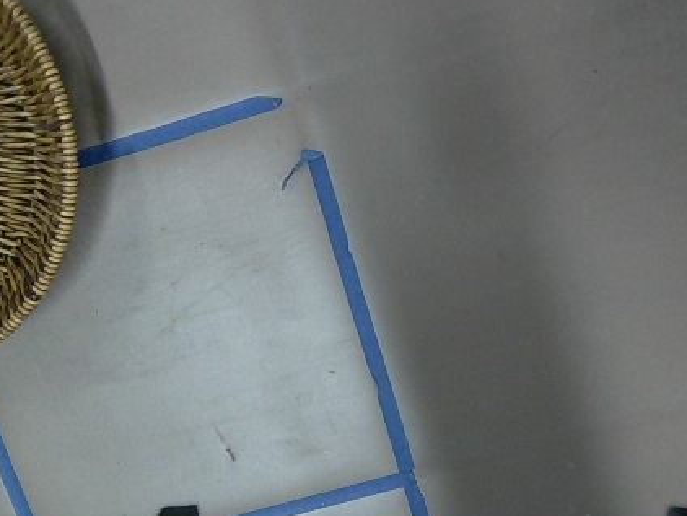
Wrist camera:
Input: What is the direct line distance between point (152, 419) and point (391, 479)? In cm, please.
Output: 14.6 centimetres
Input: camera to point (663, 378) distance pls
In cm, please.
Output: 43.3 centimetres
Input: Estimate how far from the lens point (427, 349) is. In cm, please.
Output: 43.3 centimetres
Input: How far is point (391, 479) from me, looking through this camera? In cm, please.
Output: 44.6 centimetres
